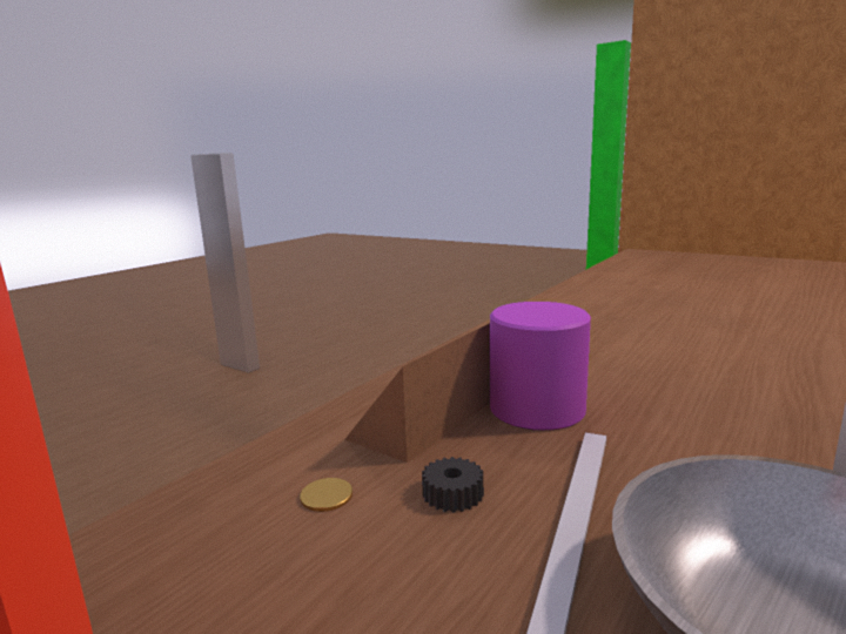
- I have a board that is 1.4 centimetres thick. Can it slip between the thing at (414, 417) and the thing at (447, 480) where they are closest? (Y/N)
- Y.
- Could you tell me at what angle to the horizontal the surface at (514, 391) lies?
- ~90°.
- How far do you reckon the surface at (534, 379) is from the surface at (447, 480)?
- ~7.4 centimetres.
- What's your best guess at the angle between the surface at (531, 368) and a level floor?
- ~90°.
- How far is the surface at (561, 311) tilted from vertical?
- ~90°.
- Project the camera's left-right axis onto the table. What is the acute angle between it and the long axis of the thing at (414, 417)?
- ~54°.
